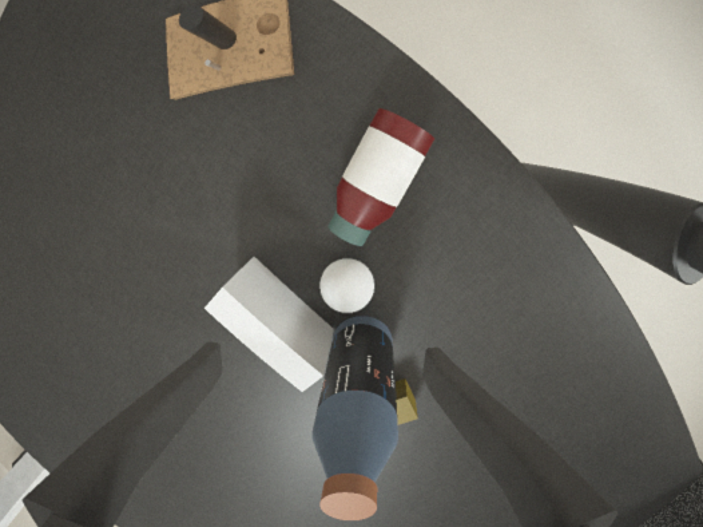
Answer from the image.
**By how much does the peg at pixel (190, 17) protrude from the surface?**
6cm

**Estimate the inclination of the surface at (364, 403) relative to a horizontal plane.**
89°

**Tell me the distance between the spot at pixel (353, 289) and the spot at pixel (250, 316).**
8cm

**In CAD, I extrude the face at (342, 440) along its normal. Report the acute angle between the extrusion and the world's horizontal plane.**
23°

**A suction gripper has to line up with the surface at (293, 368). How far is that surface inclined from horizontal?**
0°

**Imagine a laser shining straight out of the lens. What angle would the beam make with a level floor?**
71°

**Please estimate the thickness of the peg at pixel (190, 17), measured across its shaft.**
2cm

